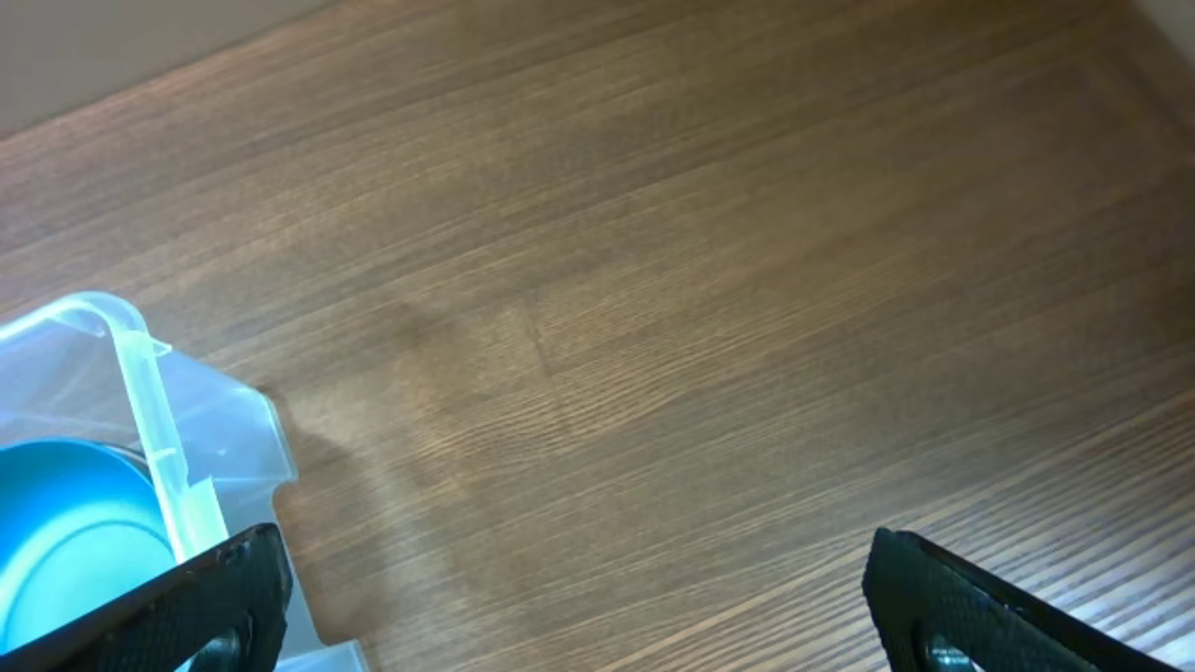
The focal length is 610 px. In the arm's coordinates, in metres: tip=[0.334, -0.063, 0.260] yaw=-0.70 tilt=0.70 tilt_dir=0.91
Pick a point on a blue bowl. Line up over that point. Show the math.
Blue bowl: pixel (84, 547)
Spot straight below the gripper: (606, 517)
Error right in the image ≈ -0.294 m
Error up in the image ≈ -0.020 m
Image right, in the arm's axes = (cos(yaw), sin(yaw)) = (cos(-0.70), sin(-0.70)) = (0.765, -0.644)
Image up, in the arm's axes = (-sin(yaw), cos(yaw)) = (0.644, 0.765)
Move = error right × image right + error up × image up = -0.294 × (0.765, -0.644) + (-0.020) × (0.644, 0.765) = (-0.238, 0.174) m
New position = tip + move = (0.334, -0.063) + (-0.238, 0.174) = (0.096, 0.111) m
Distance to move = √((-0.238)² + 0.174²) = 0.295 m
Lined up to begin with (within 0.02 m)? 0.295 ≥ 0.02, so no
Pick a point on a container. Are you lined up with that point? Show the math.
Container: pixel (101, 385)
Spot straight below the gripper: (606, 517)
Error right in the image ≈ -0.261 m
Error up in the image ≈ 0.063 m
Image right, in the arm's axes = (cos(yaw), sin(yaw)) = (cos(-0.70), sin(-0.70)) = (0.765, -0.644)
Image up, in the arm's axes = (-sin(yaw), cos(yaw)) = (0.644, 0.765)
Move = error right × image right + error up × image up = -0.261 × (0.765, -0.644) + 0.063 × (0.644, 0.765) = (-0.159, 0.216) m
New position = tip + move = (0.334, -0.063) + (-0.159, 0.216) = (0.175, 0.153) m
Distance to move = √((-0.159)² + 0.216²) = 0.268 m
Lined up (within 0.02 m)? 0.268 ≥ 0.02, so no
